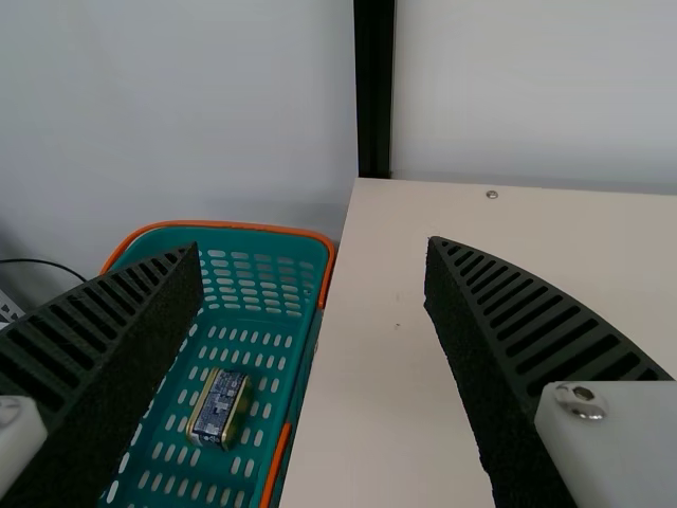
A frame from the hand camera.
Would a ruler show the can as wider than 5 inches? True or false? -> False
